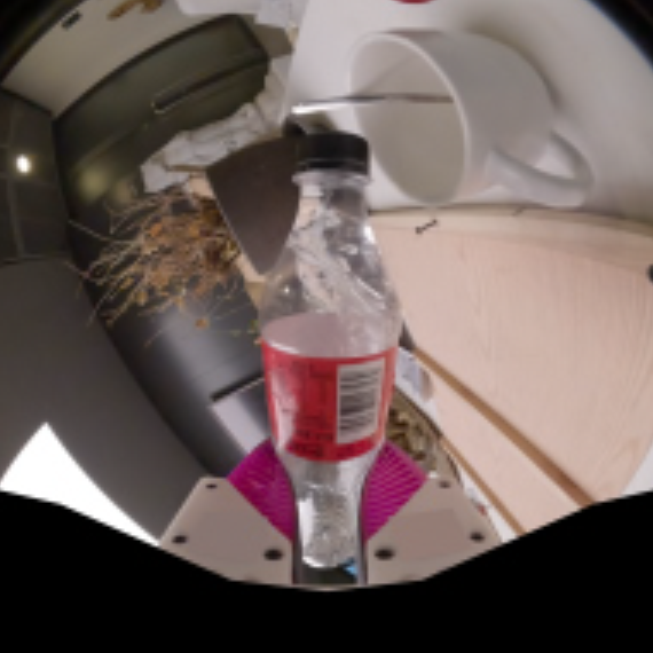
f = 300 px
- pixel of the white mug: [458, 108]
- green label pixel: Not visible.
- farther from viewpoint pixel [527, 262] vs pixel [211, 118]: pixel [211, 118]
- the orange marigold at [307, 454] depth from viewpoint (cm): Orange marigold not visible.
